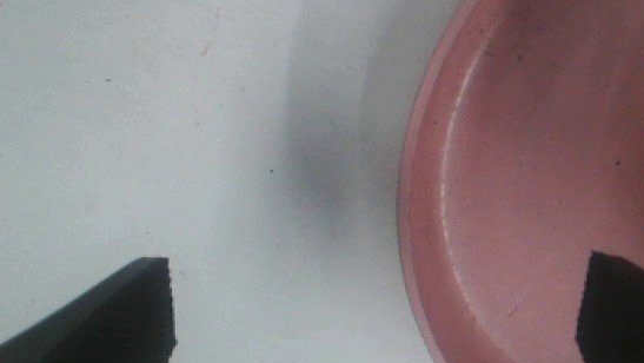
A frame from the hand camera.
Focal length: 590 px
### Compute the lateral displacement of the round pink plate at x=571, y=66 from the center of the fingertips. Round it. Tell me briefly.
Should be 6 cm right.

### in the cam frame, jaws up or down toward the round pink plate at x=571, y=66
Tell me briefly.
Up, as the camera sees it.

